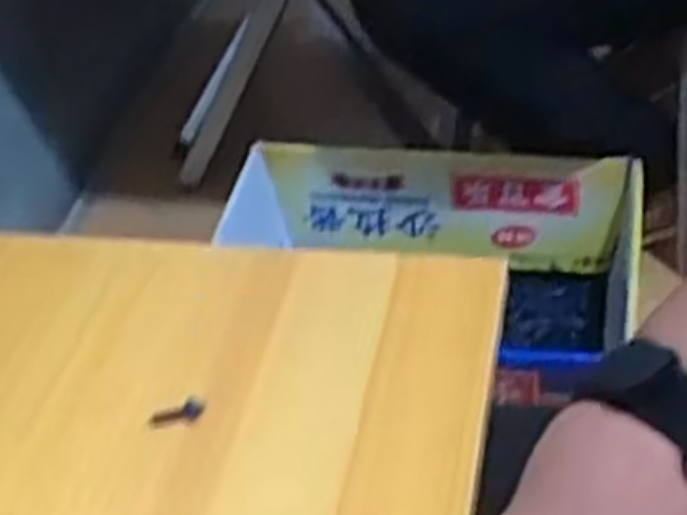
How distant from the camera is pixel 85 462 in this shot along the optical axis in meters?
0.449

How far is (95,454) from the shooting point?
17.77 inches

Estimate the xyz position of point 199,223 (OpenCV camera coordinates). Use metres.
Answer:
(-0.169, -0.041, 1.355)

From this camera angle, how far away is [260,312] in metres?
0.498

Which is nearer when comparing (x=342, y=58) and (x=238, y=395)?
(x=238, y=395)

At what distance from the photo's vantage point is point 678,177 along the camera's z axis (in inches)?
42.78

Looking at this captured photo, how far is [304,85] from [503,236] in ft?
1.132

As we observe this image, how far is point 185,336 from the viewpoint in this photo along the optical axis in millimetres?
486

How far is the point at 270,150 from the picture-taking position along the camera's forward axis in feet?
3.688

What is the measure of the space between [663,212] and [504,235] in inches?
6.44

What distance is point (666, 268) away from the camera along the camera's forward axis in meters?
1.115

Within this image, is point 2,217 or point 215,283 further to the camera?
point 2,217

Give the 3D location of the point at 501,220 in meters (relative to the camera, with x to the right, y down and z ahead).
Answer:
(0.156, -0.037, 1.120)

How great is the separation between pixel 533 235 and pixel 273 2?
14.64 inches

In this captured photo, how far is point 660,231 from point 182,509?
818 mm

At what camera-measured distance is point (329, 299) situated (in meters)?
0.503

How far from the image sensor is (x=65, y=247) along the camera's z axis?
0.535 m

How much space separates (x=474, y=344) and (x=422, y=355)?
0.022m

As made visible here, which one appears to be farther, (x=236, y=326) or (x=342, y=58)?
(x=342, y=58)

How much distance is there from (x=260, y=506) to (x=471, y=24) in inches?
25.62

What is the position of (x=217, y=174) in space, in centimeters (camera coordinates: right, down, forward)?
(-15.6, -10.4, 141.7)
